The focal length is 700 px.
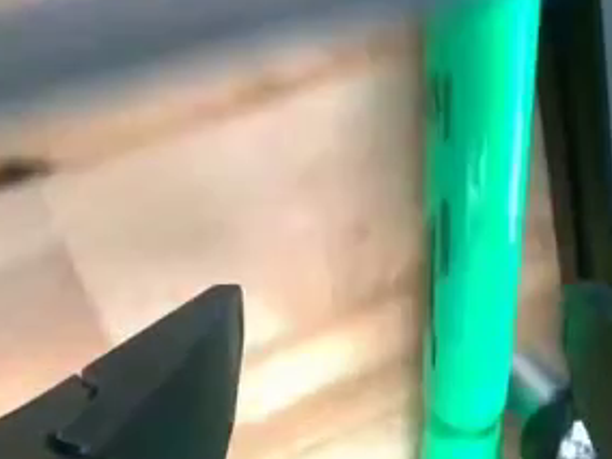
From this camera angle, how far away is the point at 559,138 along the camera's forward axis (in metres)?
0.131

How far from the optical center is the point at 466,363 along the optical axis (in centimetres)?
13.2

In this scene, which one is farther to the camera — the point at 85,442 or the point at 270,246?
the point at 270,246

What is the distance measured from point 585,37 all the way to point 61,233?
0.091m

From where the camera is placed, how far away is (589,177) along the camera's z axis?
0.418ft

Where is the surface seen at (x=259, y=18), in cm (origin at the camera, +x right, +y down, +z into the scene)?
(-0.7, -3.2, 10.6)

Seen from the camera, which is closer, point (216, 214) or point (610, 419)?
point (610, 419)

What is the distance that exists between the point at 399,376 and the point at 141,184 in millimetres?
71

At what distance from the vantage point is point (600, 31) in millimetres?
109

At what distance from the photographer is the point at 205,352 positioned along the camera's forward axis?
86 millimetres

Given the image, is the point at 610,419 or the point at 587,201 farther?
the point at 587,201

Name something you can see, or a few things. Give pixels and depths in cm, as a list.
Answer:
- green marker (473, 233): 11.9 cm

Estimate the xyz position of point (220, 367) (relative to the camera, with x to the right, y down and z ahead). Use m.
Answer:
(-0.011, 0.018, 0.093)

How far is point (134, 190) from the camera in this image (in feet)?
0.374

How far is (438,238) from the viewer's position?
0.124 meters

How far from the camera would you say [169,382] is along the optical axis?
7.5 cm

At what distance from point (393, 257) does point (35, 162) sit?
0.067 m

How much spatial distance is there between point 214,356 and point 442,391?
63 mm
